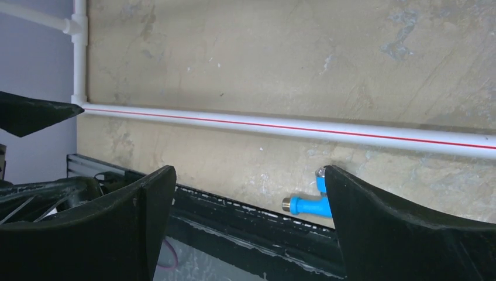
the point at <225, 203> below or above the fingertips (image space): below
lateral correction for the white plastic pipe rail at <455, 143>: right by 22.1 cm
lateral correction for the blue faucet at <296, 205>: right by 6.4 cm
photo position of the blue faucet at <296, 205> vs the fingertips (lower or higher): lower
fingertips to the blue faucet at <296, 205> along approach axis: 7.7 cm
